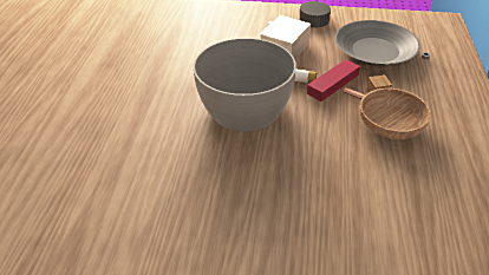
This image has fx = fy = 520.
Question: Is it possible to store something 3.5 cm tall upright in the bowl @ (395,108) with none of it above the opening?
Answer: Nope

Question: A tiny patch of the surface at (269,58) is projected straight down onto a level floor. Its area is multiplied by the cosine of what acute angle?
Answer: 82°

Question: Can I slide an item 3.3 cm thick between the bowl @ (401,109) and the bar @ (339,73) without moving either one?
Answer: Yep

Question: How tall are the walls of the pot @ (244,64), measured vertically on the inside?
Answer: 7.4 cm

